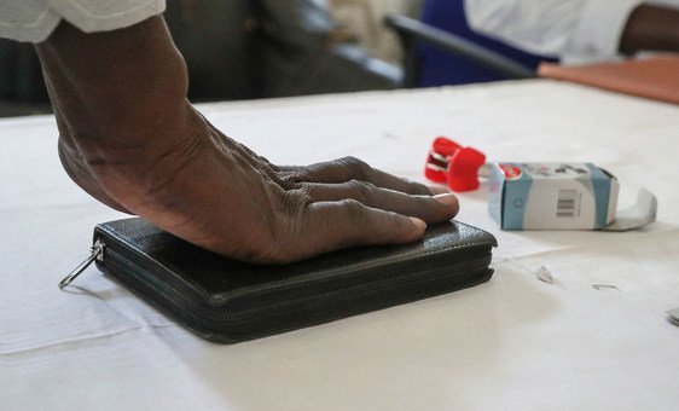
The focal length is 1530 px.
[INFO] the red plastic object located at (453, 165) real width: 3.6 centimeters
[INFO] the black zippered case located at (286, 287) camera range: 77.0 centimeters
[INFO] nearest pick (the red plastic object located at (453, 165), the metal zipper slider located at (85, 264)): The metal zipper slider
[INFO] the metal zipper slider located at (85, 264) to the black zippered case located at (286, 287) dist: 13.2 centimeters
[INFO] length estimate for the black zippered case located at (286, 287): 19.9 centimeters
